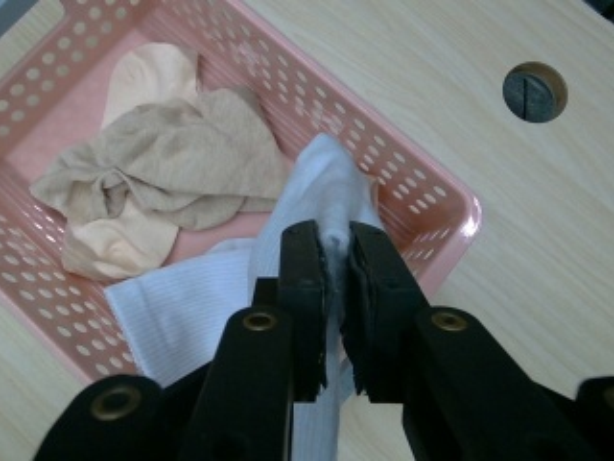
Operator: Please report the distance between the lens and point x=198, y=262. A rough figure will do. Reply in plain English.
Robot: It's about 26 cm away.
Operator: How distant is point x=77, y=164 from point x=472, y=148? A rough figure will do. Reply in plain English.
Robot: Close to 29 cm.
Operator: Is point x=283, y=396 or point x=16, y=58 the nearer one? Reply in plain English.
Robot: Point x=283, y=396 is the nearer one.
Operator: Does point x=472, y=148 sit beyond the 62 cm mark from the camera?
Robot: No.
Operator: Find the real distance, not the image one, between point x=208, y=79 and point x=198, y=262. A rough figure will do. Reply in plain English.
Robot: About 15 cm, straight-line.
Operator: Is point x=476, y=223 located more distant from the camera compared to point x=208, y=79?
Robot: No.
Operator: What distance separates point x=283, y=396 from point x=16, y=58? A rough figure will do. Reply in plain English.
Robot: They're about 38 cm apart.
